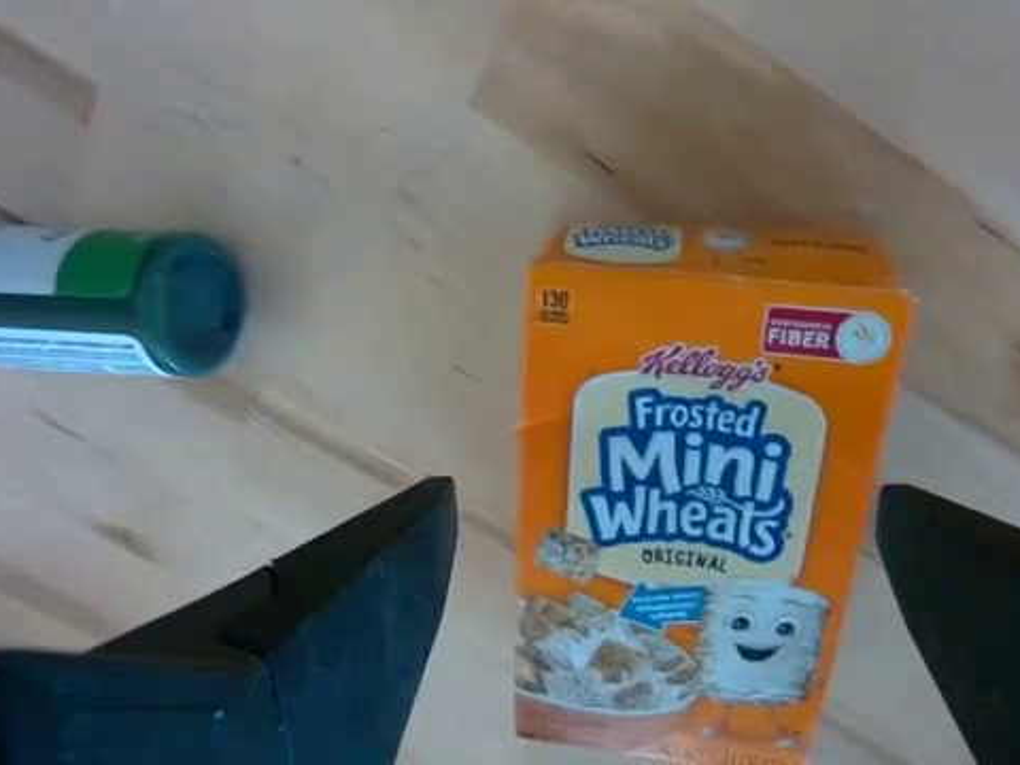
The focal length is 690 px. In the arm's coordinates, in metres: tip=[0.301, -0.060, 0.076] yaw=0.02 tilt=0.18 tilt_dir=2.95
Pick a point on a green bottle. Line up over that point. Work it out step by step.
Green bottle: pixel (45, 298)
Going straight down, the gripper lands at: (684, 442)
Gap right in the picture: about -0.139 m
Gap up in the picture: about 0.027 m
Picture right, in the arm's axes = (cos(yaw), sin(yaw)) = (cos(0.02), sin(0.02)) = (1.000, 0.020)
Picture up, in the arm's axes = (-sin(yaw), cos(yaw)) = (-0.020, 1.000)
Move = gap right * picture right + gap up * picture up = -0.139 * (1.000, 0.020) + 0.027 * (-0.020, 1.000) = (-0.140, 0.024) m
Goal = tip + move = (0.301, -0.060) + (-0.140, 0.024) = (0.161, -0.036) m
Length of the move = sqrt((-0.140)^2 + 0.024^2) = 0.142 m
Already lined up (within 0.02 m)? 0.142 >= 0.02, so no
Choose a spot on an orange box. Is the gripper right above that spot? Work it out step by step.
Orange box: pixel (717, 336)
Going straight down, the gripper lands at: (684, 442)
Gap right in the picture: about 0.006 m
Gap up in the picture: about 0.022 m
Picture right, in the arm's axes = (cos(yaw), sin(yaw)) = (cos(0.02), sin(0.02)) = (1.000, 0.020)
Picture up, in the arm's axes = (-sin(yaw), cos(yaw)) = (-0.020, 1.000)
Move = gap right * picture right + gap up * picture up = 0.006 * (1.000, 0.020) + 0.022 * (-0.020, 1.000) = (0.006, 0.022) m
Goal = tip + move = (0.301, -0.060) + (0.006, 0.022) = (0.307, -0.038) m
Length of the move = sqrt(0.006^2 + 0.022^2) = 0.023 m
Lined up (within 0.02 m)? 0.023 >= 0.02, so no
